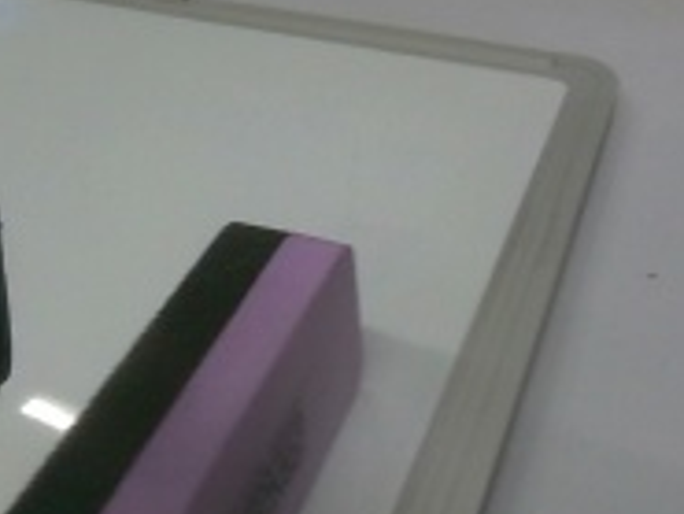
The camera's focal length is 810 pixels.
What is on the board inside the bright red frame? The frame is grey, not red, and a purple and black eraser is on the board.
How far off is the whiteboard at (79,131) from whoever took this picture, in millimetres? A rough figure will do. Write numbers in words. two hundred ninety-two millimetres
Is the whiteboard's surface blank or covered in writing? The visible part of the whiteboard is blank, with no writing on it.
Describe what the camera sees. A two-tone purple and black block that looks like a whiteboard eraser is on a whiteboard with a grey frame. A pale surface shows beyond the frame, and part of a dark object is just visible at the left edge.
